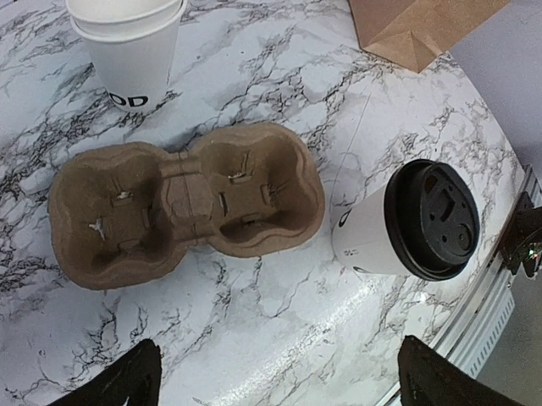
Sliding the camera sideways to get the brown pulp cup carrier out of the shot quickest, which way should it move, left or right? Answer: right
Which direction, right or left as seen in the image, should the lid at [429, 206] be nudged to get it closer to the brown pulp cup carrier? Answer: left
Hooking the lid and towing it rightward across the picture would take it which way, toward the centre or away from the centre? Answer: away from the centre
